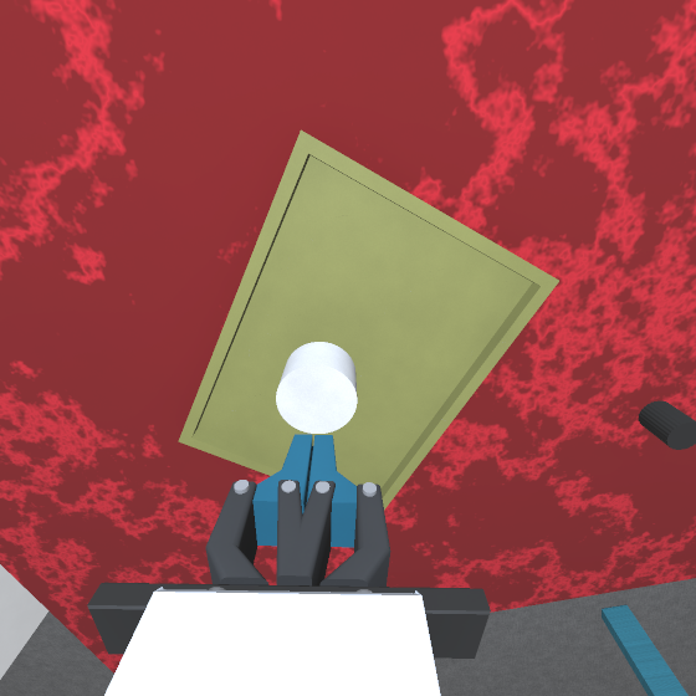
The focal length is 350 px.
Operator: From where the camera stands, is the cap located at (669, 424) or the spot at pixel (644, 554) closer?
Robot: the cap located at (669, 424)
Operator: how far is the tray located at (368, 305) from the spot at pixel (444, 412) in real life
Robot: 3 in
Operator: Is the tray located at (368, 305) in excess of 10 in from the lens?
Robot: no
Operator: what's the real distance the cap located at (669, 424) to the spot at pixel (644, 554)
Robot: 6 in
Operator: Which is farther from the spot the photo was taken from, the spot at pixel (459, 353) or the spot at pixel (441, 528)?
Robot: the spot at pixel (441, 528)
